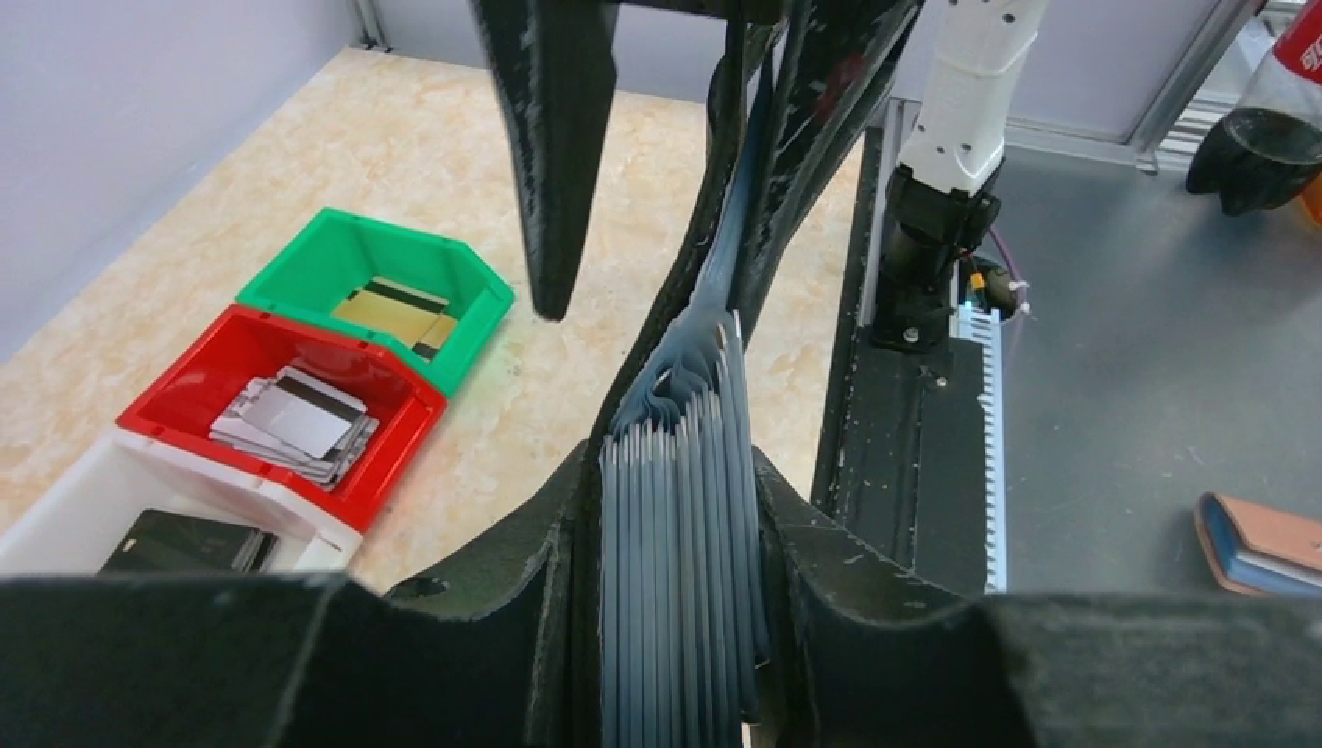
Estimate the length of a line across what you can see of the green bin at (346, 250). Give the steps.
True size ≈ 18.7 cm
Edges: (289, 245), (491, 336)
Size in the image = √((491 − 289)² + (336 − 245)²) = 222 px
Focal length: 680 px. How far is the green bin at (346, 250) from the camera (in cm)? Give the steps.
Distance = focal length × true size ÷ size in the image = 680 × 18.7 ÷ 222 = 57.3 cm
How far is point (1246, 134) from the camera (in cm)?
68.2
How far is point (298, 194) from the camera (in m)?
0.73
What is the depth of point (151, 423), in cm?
45.8
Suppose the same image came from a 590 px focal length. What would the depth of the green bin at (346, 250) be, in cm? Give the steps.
Distance = focal length × true size ÷ size in the image = 590 × 18.7 ÷ 222 = 49.7 cm
